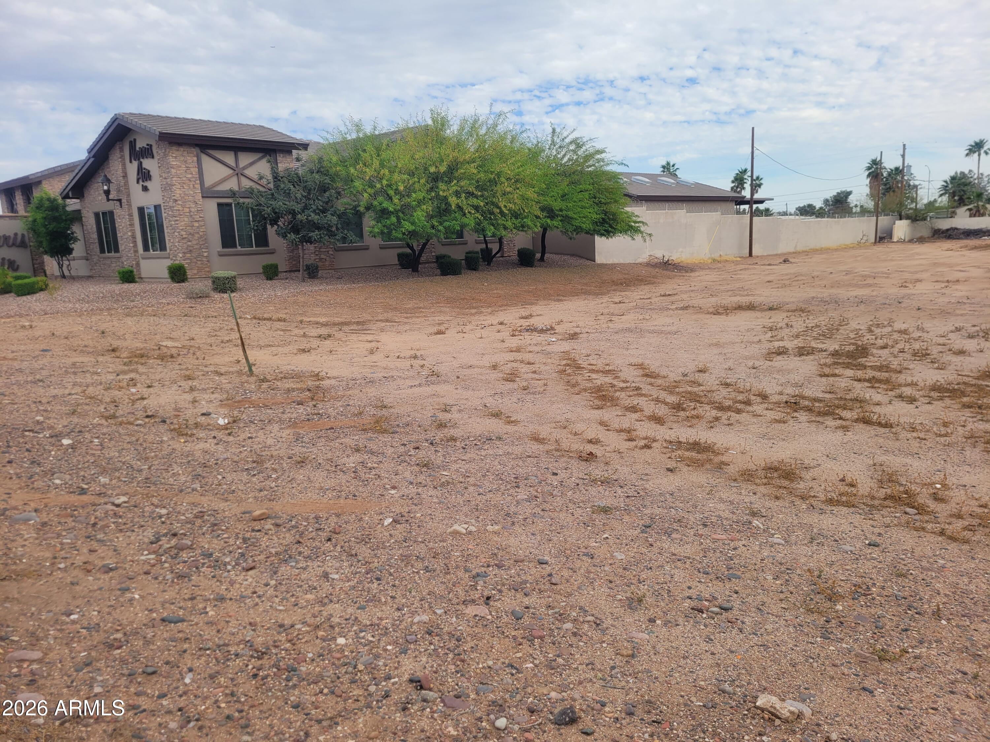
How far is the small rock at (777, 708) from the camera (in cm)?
247.4
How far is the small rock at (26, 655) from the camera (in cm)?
300.7
